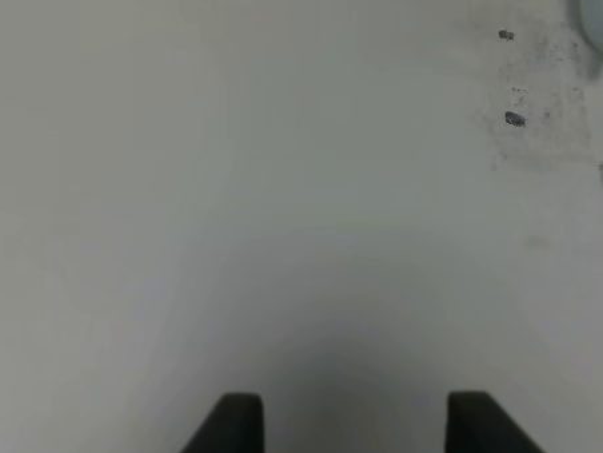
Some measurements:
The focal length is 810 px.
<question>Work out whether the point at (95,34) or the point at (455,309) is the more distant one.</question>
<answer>The point at (95,34).</answer>
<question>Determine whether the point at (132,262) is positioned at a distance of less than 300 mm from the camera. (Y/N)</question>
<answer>N.</answer>
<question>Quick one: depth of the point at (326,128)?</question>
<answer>423 mm.</answer>
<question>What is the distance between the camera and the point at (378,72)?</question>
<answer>447 mm.</answer>
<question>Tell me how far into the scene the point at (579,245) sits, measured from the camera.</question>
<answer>399 mm.</answer>
